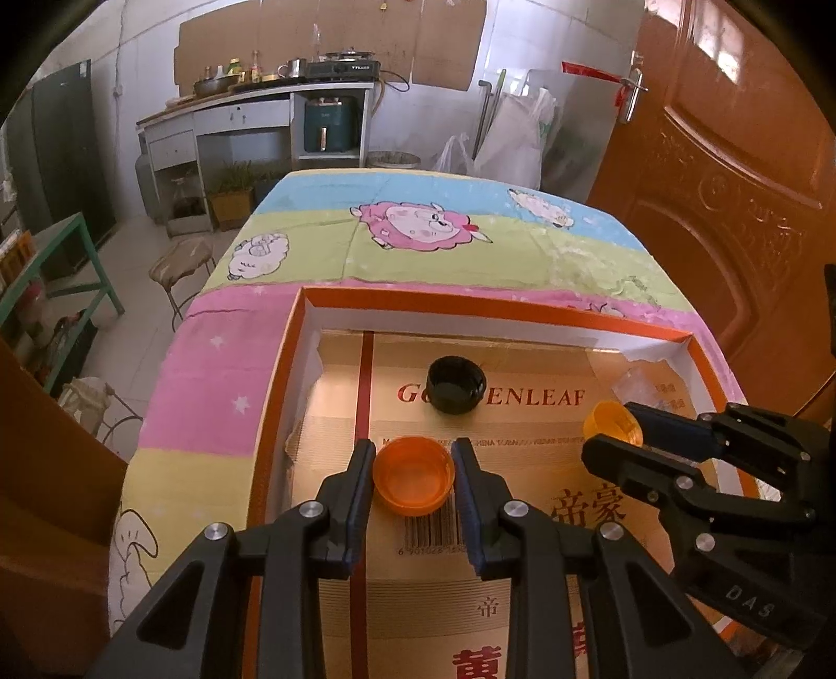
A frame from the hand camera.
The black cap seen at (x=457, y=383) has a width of 1 inch.
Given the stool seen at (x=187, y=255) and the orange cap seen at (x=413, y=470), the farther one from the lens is the stool.
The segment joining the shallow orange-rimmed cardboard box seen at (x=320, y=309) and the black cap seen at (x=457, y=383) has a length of 3 inches.
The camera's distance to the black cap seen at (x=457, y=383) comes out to 7 inches.
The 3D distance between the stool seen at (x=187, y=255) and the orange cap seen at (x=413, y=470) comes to 44 inches.
